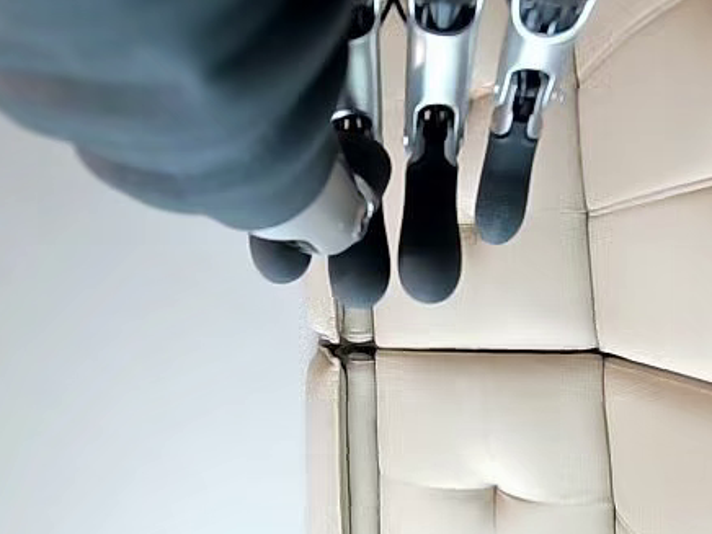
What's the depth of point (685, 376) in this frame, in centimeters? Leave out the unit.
62.8
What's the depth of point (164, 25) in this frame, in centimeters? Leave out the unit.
4.7
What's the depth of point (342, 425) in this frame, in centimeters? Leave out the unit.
90.8
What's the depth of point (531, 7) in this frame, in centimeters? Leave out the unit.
10.8
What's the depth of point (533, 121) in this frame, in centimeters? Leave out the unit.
13.7
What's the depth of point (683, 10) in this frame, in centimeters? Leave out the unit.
54.0
